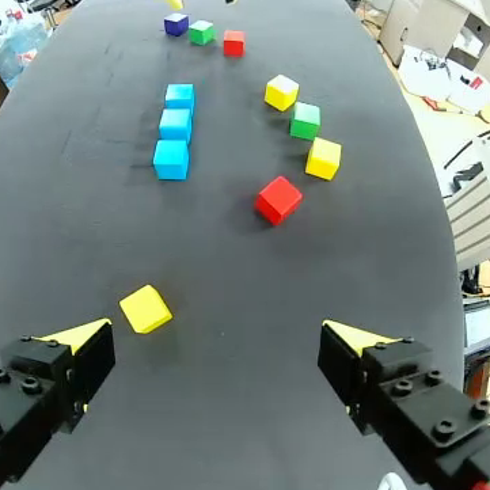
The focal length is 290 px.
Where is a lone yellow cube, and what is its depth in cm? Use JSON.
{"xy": [145, 310], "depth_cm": 22.1}
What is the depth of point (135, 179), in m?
0.301
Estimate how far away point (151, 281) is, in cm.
25.8
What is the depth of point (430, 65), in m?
1.290
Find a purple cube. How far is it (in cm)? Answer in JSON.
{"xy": [174, 23], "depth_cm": 39.4}
